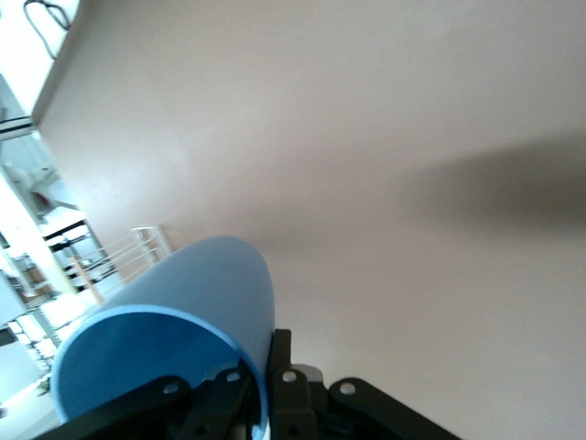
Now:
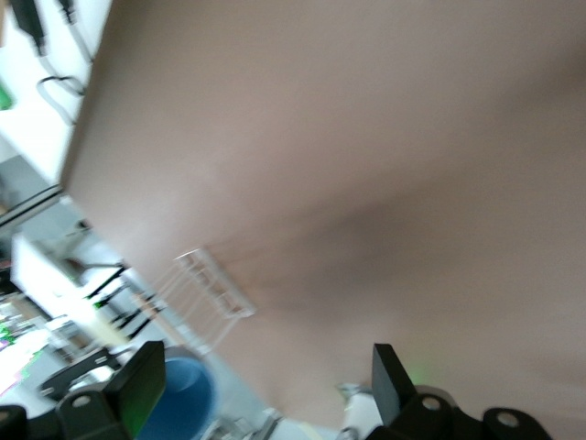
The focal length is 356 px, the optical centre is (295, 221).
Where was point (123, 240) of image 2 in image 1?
[85, 193]
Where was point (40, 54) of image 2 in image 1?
out of view
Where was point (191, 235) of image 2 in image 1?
[151, 210]
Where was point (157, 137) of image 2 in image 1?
[135, 98]
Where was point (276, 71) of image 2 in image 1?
[265, 66]
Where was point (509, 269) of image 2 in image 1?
[457, 350]
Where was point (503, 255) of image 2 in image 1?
[455, 333]
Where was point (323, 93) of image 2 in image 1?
[310, 105]
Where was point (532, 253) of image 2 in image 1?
[485, 341]
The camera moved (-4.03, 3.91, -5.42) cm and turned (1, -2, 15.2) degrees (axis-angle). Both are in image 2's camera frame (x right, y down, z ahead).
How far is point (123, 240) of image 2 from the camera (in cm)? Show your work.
Match in image 1: (85, 193)
Lens distortion: small
Corrected for the turn = (85, 193) rotated by (-1, 2, -15.2) degrees = (102, 253)
Shift in x = 102 - 123 = -21 px
Pixels from centre = 102 - 295 = -193 px
Depth = (focal length × move right - pixels from centre × move ahead) / shift = (356 × (-4.03) - (-193) × (-5.42)) / (-21) = (-1434.68 - 1046.06) / (-21) = -2480.74 / (-21) = 118.1 cm
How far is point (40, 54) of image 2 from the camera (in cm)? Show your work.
Match in image 1: out of view, so can't triangulate
Depth ≈ 70.0 cm
